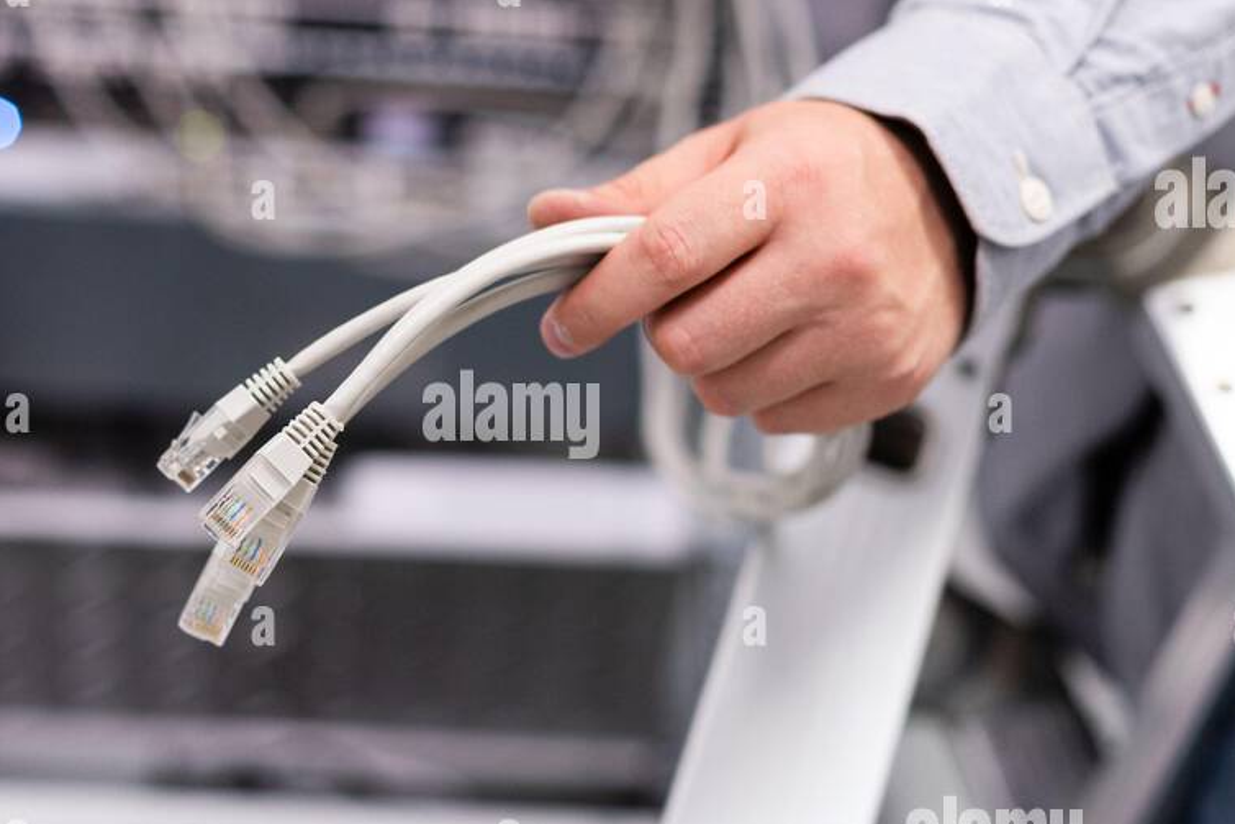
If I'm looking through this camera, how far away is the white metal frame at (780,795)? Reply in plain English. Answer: The camera is separated from the white metal frame at (780,795) by 32.7 inches.
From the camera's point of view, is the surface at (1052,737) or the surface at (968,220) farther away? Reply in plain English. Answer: As for the surface at (968,220) and the surface at (1052,737), the farther away is the surface at (1052,737).
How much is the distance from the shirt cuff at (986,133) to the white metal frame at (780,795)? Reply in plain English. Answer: Taking depth into account, the shirt cuff at (986,133) and the white metal frame at (780,795) are 7.7 inches apart.
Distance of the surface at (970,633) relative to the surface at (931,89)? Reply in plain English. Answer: Measured in 3D, the distance from the surface at (931,89) to the surface at (970,633) is 16.4 inches.
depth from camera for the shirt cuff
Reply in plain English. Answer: The camera sees the shirt cuff at a depth of 30.3 inches.
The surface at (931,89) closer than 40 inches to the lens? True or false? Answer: True
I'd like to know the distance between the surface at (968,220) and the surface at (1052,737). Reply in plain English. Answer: The surface at (1052,737) lies at a distance from the surface at (968,220) of about 15.2 inches.
